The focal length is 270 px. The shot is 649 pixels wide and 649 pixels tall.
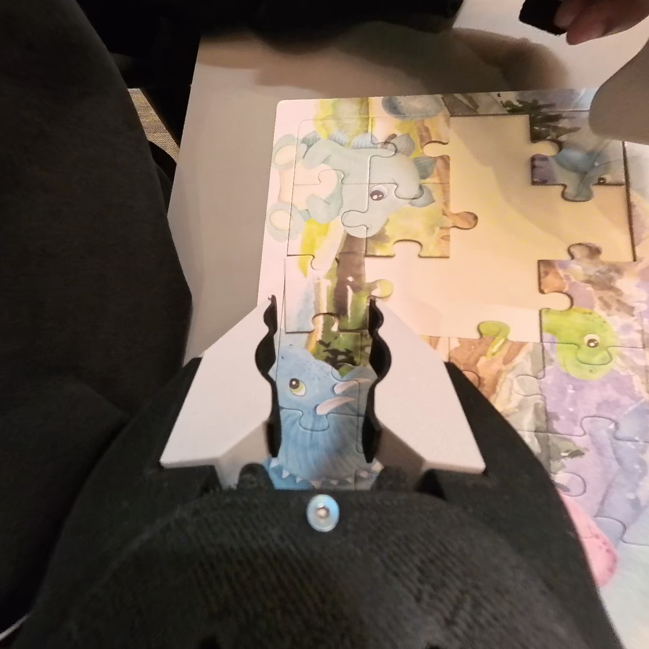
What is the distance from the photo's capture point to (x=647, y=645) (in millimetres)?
121

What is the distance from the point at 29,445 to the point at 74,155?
127mm

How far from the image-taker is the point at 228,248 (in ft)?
0.558

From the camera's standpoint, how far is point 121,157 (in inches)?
5.41

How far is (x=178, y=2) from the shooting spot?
17.6cm

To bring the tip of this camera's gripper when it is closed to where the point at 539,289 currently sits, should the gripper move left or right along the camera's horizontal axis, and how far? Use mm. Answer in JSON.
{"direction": "right", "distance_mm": 117}

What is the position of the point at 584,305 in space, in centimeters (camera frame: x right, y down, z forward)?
(13.8, -1.0, 14.4)

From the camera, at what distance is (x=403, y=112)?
171 mm

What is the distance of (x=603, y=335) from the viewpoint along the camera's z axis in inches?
5.56

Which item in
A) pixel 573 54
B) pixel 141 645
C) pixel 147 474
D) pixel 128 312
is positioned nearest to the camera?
pixel 141 645

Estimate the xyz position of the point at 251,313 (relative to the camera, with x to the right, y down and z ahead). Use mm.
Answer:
(-31, -5, 116)

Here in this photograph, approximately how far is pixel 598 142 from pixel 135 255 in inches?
10.43

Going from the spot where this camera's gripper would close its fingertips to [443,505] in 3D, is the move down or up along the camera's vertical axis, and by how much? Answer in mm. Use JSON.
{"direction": "down", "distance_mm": 48}

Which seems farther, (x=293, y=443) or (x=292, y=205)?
(x=292, y=205)

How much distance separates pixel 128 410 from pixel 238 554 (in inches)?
5.39

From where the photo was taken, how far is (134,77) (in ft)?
0.782

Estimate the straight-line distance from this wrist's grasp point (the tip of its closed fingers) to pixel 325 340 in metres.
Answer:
0.024

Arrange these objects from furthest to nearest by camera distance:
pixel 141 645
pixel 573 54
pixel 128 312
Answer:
pixel 573 54
pixel 128 312
pixel 141 645

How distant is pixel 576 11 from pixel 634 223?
10.8 cm

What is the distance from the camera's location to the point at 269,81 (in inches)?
7.26

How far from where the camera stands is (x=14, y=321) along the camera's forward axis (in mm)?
110

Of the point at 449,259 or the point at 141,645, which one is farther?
the point at 449,259

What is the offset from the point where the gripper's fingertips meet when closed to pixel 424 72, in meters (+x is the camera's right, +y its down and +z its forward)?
(0.064, -0.147, 0.021)

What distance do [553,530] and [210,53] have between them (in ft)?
0.975

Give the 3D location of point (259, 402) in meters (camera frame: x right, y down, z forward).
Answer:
(-0.018, 0.022, 0.076)

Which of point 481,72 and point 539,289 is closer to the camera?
point 539,289

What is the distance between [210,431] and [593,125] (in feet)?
0.686
